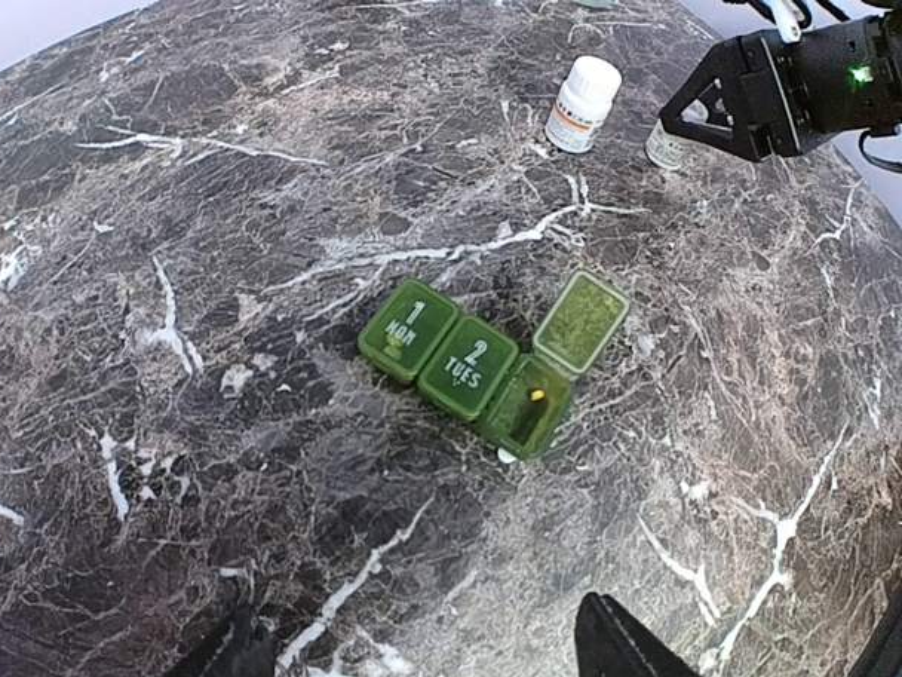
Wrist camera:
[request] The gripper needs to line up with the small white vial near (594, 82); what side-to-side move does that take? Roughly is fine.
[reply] Right by 97 mm
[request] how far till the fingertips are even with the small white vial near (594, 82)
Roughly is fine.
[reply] Around 227 mm
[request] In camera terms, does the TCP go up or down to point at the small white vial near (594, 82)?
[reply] Up
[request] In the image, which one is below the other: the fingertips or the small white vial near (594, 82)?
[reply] The fingertips
